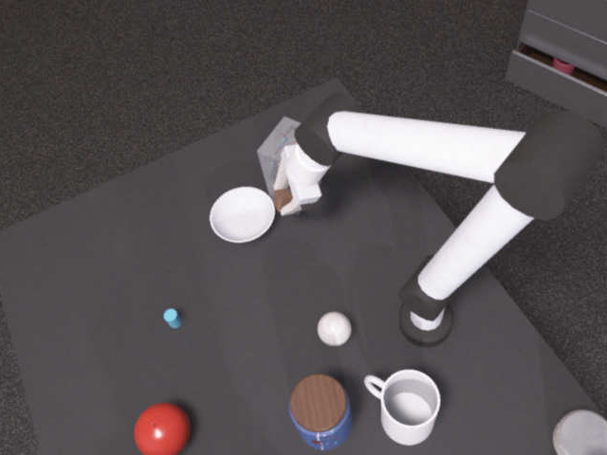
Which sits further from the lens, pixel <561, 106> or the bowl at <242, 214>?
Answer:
pixel <561, 106>
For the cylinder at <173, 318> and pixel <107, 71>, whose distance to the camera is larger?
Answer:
pixel <107, 71>
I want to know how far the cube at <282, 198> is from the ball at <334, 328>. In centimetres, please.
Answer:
around 23.7 cm
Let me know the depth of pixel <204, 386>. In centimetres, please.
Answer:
around 101.2 cm
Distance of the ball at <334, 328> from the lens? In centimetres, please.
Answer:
around 98.1 cm
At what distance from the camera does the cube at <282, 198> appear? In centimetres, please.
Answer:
around 103.2 cm
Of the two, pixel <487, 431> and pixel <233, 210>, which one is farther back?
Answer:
pixel <233, 210>
